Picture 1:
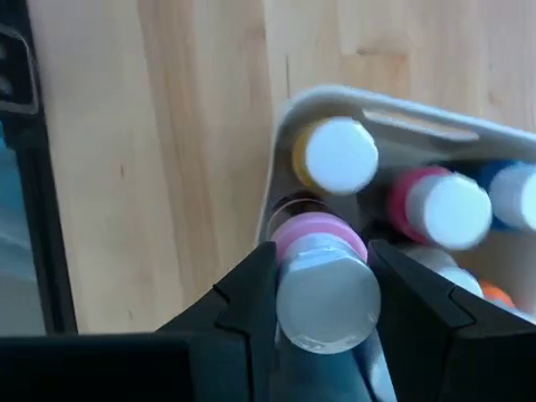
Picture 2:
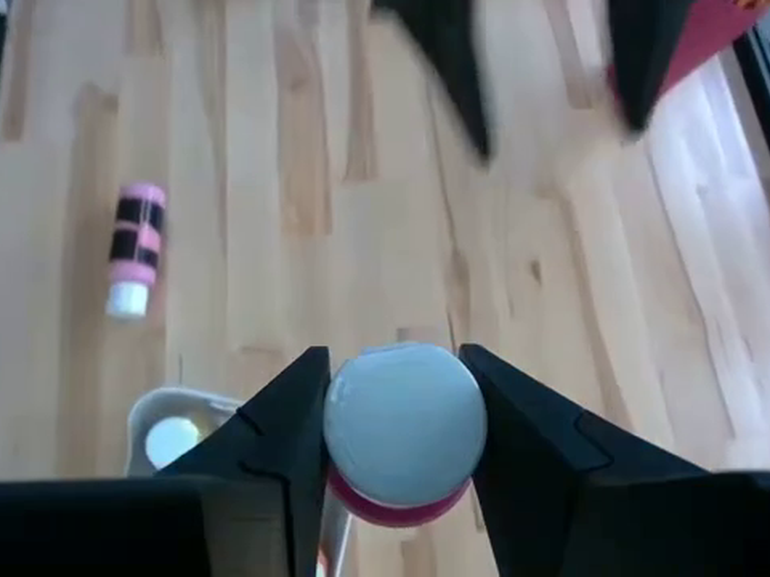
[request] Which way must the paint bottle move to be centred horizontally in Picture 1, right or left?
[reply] left
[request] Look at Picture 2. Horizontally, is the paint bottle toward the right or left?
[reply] left
